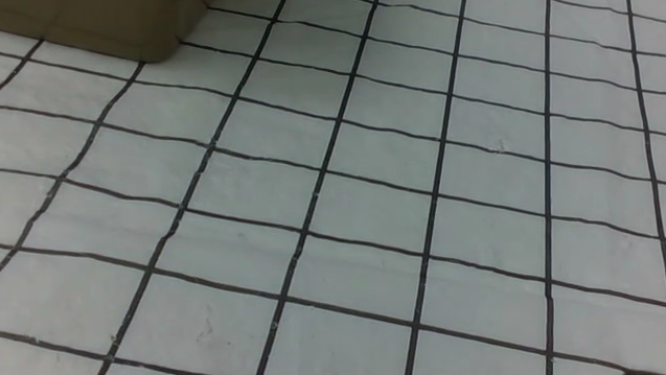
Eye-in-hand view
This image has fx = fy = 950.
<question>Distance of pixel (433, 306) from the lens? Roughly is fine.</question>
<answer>35 centimetres</answer>
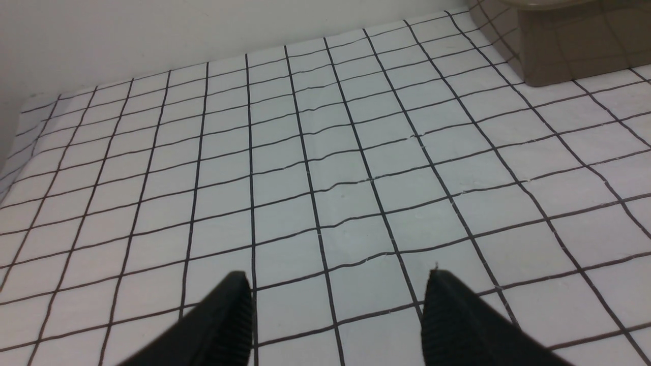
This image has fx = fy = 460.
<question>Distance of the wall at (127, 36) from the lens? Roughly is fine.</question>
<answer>54 centimetres</answer>
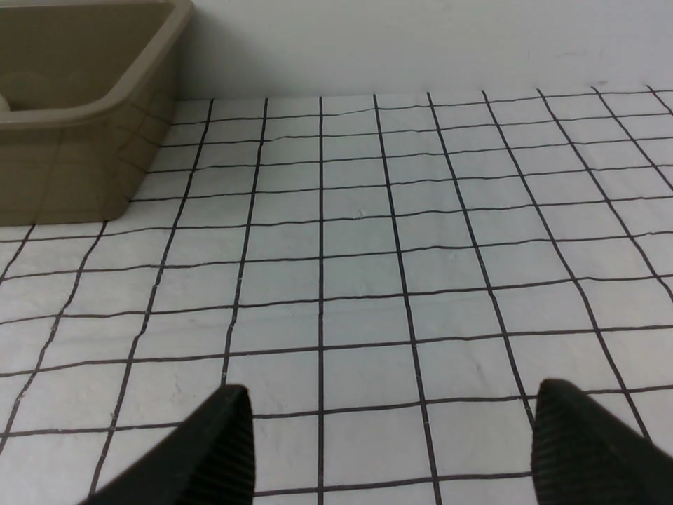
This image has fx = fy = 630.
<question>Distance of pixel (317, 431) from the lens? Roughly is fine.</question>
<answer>29 centimetres</answer>
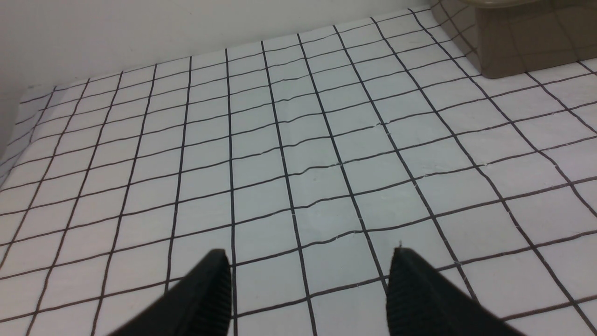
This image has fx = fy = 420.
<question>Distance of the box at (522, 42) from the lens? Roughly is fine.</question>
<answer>37 centimetres</answer>
